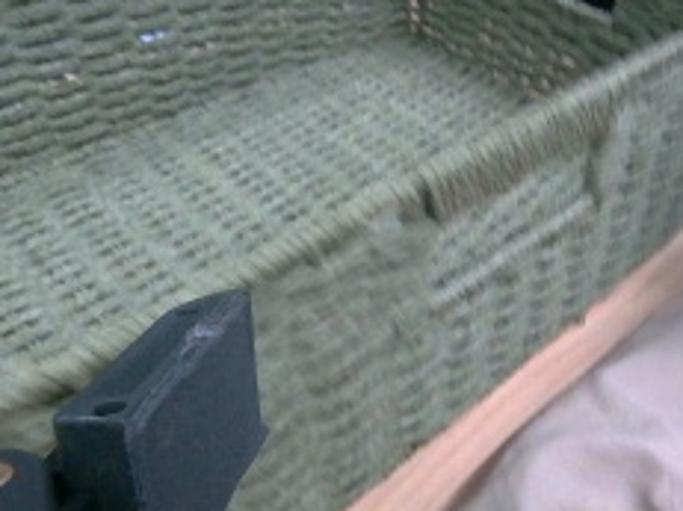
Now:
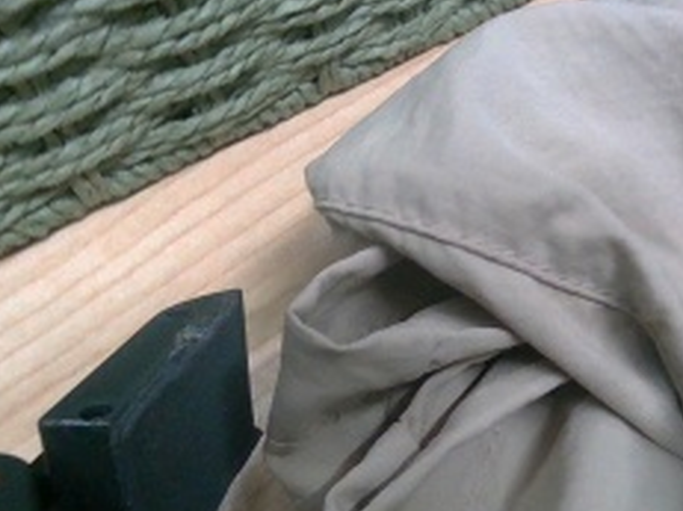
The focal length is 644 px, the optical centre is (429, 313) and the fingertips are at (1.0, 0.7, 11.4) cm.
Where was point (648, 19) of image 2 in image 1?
[611, 441]
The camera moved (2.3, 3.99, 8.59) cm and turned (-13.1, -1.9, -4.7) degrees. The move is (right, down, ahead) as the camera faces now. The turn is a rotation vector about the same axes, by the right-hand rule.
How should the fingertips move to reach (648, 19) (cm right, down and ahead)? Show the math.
In image 1: (611, 441)
Lens distortion: small
Corrected for the turn = (611, 441) rotated by (13.1, 1.9, 4.7) degrees = (625, 308)
Shift in y = 308 − 19 = 289 px
Pixels from centre = 308 − 313 = -5 px
Depth = (focal length × move down − pixels from centre × move ahead) / shift = (644 × 3.99 − (-5) × 8.59) / 289 = (2569.56 − (-42.95)) / 289 = 2612.51 / 289 = 9.0 cm
Right of the camera = (x − centre x) × depth / focal length = (648 − 429) × 9.0 / 644 = 3.1 cm
Down from the camera = (y − centre y) × depth / focal length = (19 − 313) × 9.0 / 644 = -4.1 cm
From the fingertips = (right, down, depth) − fingertips = (3.1, -4.1, 9.0) − (1.0, 0.7, 11.4) = (2.1, -4.8, -2.4) cm
Is that point where the fingertips would close? no
